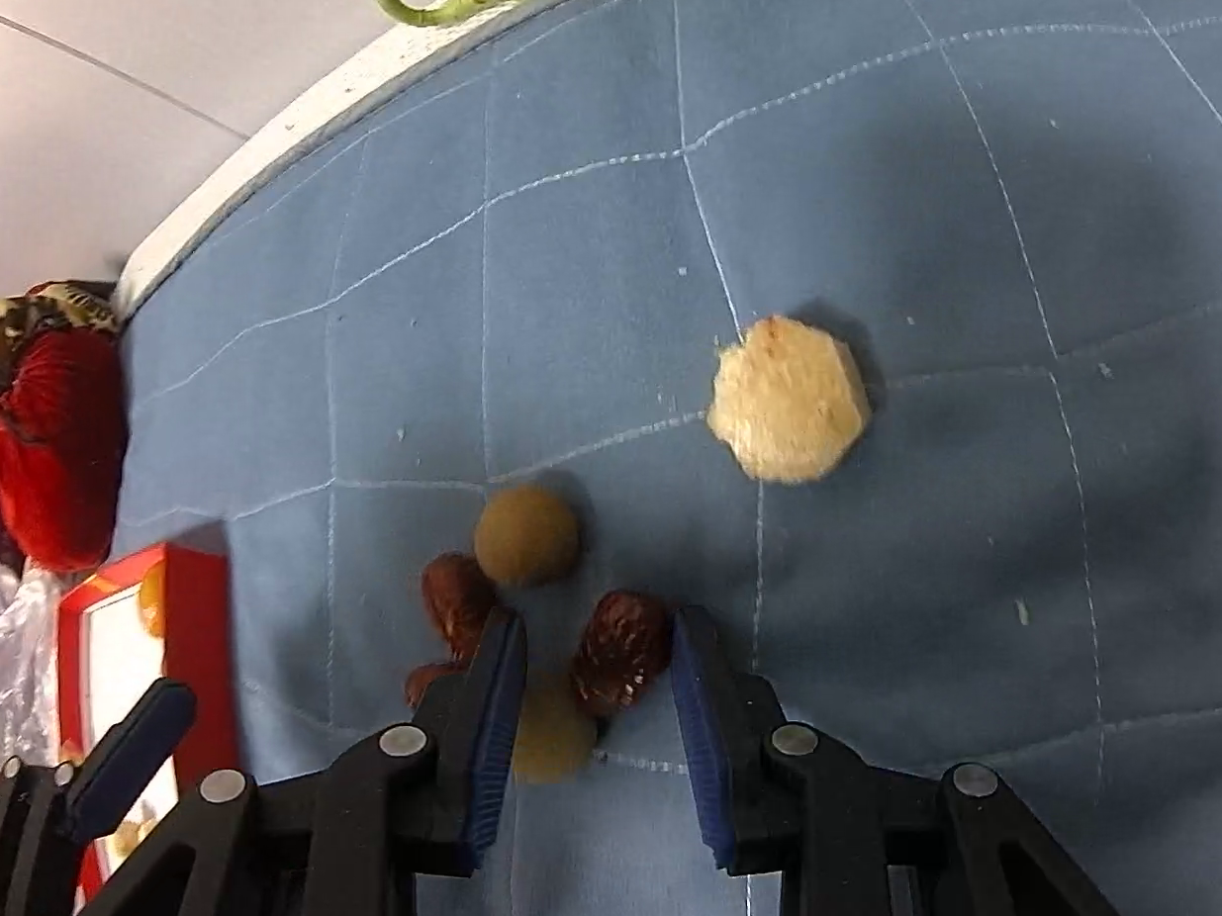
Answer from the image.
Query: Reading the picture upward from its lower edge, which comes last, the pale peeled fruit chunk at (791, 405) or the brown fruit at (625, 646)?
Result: The pale peeled fruit chunk
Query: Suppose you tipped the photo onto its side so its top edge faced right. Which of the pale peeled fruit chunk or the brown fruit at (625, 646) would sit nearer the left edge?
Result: The brown fruit
